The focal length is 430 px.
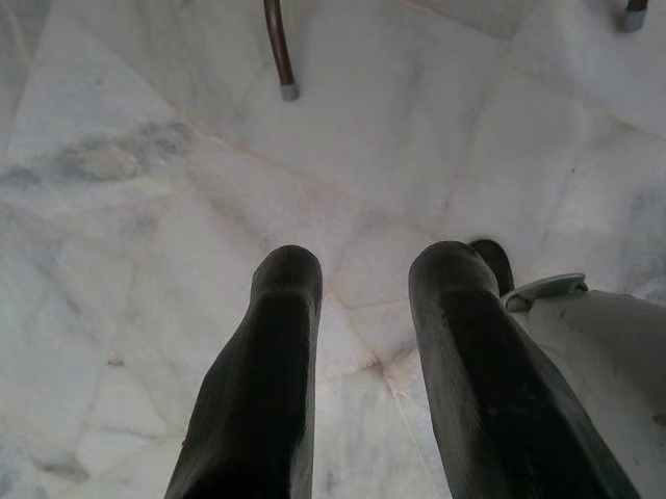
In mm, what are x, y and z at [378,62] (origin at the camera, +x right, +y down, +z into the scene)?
(59, -263, 598)

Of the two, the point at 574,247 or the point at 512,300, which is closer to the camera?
the point at 512,300

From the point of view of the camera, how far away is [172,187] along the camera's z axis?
2.192 ft

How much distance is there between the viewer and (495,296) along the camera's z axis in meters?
0.077

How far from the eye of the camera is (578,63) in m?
0.557

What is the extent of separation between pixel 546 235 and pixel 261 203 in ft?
1.346

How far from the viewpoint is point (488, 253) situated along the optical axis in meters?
0.586

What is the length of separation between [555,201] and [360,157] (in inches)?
10.80

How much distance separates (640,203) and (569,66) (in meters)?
0.206

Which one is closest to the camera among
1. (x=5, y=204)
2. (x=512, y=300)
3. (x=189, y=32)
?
(x=512, y=300)

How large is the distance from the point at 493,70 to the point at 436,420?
1.961 ft

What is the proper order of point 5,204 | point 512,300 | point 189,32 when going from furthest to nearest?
point 5,204
point 189,32
point 512,300

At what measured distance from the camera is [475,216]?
1.947 ft

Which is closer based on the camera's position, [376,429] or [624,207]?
[624,207]

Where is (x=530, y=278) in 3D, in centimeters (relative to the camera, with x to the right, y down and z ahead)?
(27.0, 4.1, 59.1)

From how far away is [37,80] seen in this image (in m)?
0.709

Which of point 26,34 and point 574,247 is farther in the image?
point 26,34

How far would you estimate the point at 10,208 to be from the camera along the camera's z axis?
0.744 meters

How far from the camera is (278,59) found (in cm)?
58.7

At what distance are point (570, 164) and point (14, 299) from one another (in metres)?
0.932

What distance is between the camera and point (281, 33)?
581 millimetres

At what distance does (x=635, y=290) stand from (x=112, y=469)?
0.883 metres

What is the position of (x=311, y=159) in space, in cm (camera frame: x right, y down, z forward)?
(-3.6, -13.1, 62.3)
